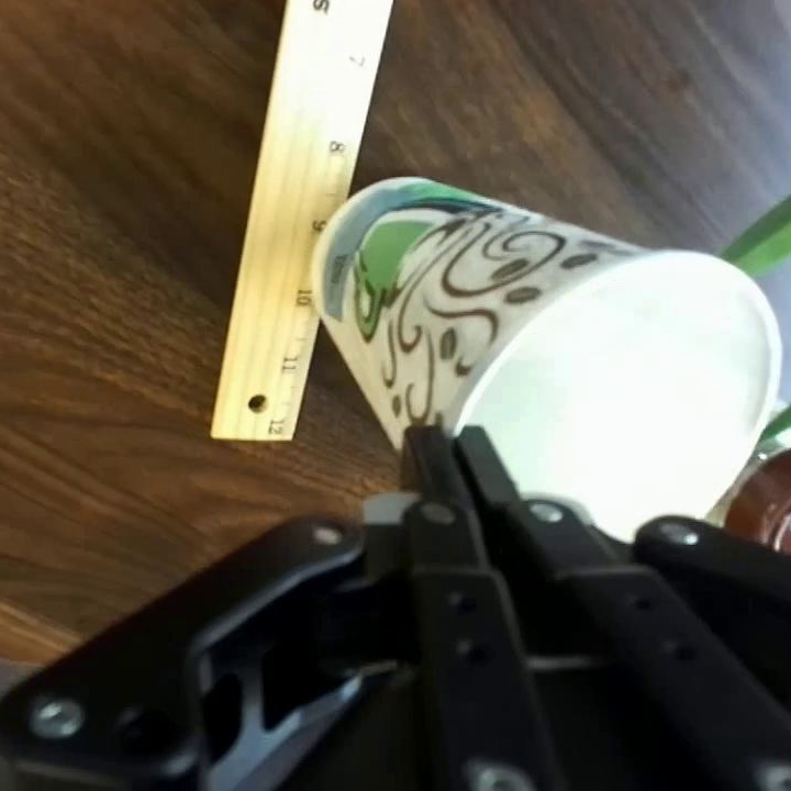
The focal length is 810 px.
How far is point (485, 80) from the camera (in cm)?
25.9
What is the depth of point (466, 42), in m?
0.252
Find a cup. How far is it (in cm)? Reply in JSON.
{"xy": [523, 327], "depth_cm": 16.2}
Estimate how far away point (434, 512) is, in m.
0.128
